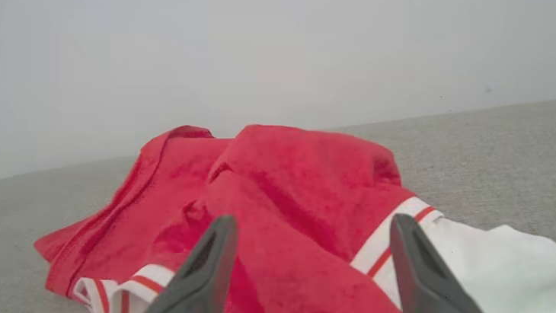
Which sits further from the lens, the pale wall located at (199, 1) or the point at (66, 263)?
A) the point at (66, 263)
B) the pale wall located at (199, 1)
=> B) the pale wall located at (199, 1)
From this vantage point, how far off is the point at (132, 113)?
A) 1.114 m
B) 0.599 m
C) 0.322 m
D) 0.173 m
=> B) 0.599 m
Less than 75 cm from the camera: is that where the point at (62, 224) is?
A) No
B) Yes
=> B) Yes
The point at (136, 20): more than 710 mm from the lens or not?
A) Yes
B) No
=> B) No
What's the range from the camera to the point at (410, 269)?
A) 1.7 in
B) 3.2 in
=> B) 3.2 in
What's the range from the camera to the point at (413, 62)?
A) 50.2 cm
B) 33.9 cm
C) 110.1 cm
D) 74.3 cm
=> A) 50.2 cm
